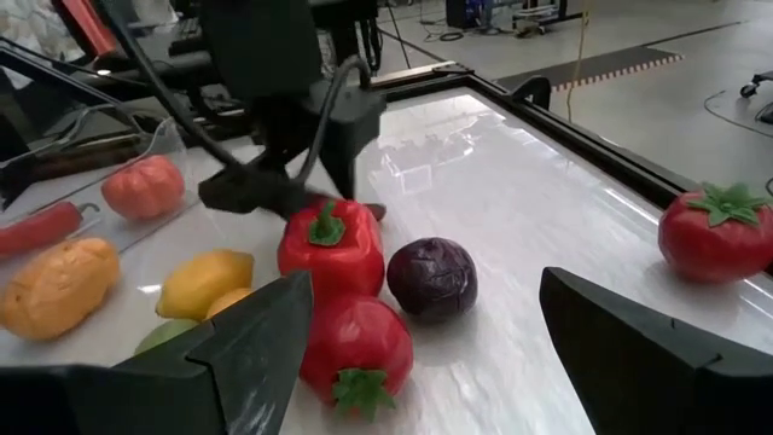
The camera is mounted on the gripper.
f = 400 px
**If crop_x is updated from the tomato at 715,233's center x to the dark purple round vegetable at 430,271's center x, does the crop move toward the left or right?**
Left

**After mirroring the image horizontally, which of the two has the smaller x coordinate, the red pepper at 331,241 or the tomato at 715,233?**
The tomato

